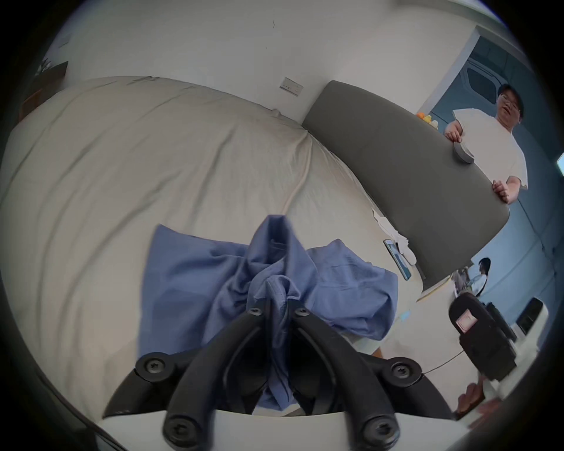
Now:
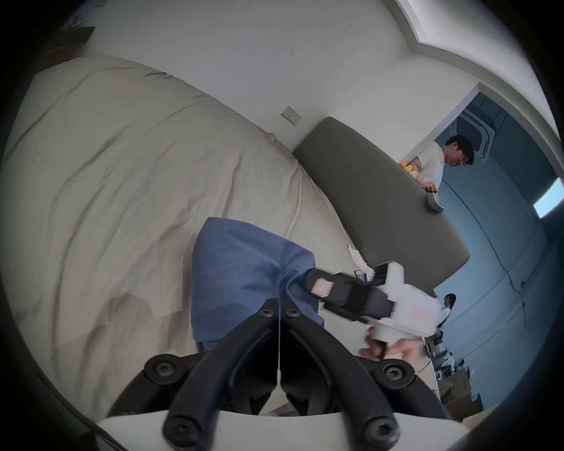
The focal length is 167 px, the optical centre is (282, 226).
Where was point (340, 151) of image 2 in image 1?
[350, 112]
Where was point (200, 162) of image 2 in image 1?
[180, 143]
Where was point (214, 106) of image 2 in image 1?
[205, 93]
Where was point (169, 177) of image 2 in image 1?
[142, 163]
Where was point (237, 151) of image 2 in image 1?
[229, 127]
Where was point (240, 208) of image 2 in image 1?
[226, 179]
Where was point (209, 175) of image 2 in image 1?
[189, 153]
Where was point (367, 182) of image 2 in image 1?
[385, 140]
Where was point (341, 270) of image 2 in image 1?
[366, 241]
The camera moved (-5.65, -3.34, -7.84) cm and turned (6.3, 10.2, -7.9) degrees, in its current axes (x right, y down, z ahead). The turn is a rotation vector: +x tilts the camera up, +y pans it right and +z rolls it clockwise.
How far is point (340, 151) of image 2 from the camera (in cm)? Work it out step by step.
Match in image 1: (350, 112)
Lens distortion: too large to triangulate
Depth ≈ 106.8 cm
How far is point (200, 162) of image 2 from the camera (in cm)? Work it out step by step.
Match in image 1: (180, 143)
Lens distortion: too large to triangulate
Depth ≈ 36.0 cm
